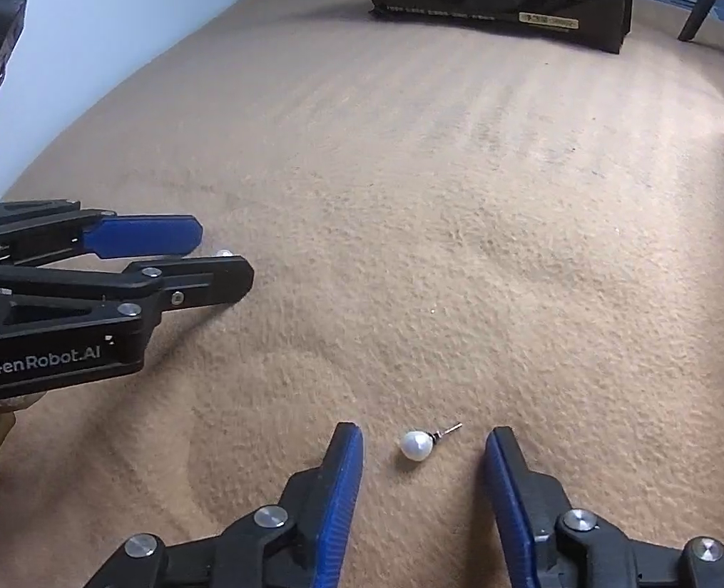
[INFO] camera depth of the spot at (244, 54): 37 cm
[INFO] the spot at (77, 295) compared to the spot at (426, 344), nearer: the spot at (77, 295)
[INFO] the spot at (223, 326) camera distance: 18 cm
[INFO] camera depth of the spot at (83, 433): 17 cm
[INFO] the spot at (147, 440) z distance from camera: 16 cm
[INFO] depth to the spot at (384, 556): 11 cm
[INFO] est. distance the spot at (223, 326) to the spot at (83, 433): 9 cm
